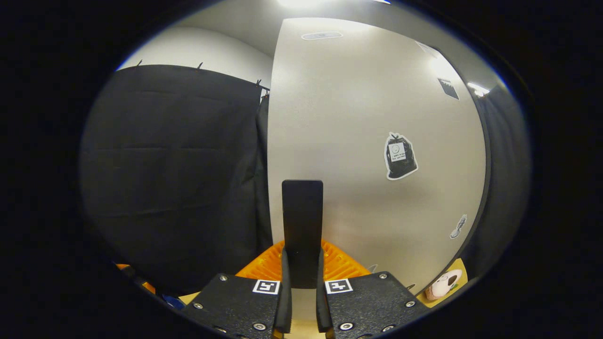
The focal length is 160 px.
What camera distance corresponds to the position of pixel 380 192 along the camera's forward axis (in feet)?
0.427

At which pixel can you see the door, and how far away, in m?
(358,155), 0.138 m

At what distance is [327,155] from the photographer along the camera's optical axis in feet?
0.490

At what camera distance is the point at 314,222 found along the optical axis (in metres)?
0.116

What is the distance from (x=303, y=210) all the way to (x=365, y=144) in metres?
0.090

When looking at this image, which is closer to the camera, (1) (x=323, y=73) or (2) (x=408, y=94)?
(2) (x=408, y=94)

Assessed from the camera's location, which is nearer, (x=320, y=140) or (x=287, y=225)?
(x=287, y=225)

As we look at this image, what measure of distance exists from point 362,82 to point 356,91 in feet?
0.054

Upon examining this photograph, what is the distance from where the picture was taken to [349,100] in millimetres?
138

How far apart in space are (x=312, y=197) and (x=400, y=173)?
0.288 feet

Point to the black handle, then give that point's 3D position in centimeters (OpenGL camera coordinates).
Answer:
(302, 226), at (0.0, -5.0, -11.7)

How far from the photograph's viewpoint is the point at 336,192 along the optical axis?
5.83 inches

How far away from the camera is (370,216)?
0.443 ft

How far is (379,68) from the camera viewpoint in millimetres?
116

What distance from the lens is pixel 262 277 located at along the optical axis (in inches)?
2.91

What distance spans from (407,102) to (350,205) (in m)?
0.140

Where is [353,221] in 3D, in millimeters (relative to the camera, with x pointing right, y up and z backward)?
(52, -57, -142)

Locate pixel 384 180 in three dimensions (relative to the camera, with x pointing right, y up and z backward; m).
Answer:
(0.078, -0.008, -0.128)

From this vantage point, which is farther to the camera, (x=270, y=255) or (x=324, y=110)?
(x=324, y=110)
